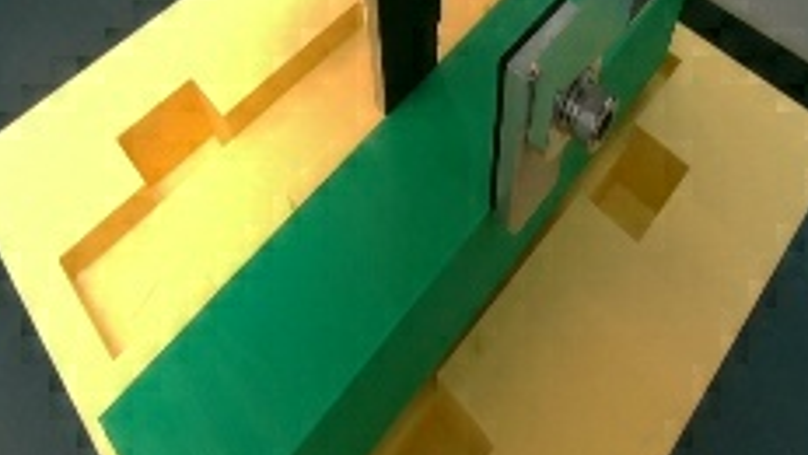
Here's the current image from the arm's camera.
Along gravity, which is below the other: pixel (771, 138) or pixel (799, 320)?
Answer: It's pixel (799, 320).
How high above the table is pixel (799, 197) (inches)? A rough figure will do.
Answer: It's 2 in up.
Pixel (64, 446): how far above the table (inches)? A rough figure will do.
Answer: It's 0 in up.
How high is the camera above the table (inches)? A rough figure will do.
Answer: The camera is at 8 in.
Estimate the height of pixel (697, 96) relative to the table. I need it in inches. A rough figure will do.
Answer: Its height is 2 in.
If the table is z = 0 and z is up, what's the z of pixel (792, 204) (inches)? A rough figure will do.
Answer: It's 2 in up.
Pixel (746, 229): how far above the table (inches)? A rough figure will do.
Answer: Its height is 2 in.
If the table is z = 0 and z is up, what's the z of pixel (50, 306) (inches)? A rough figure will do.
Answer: Its height is 2 in.
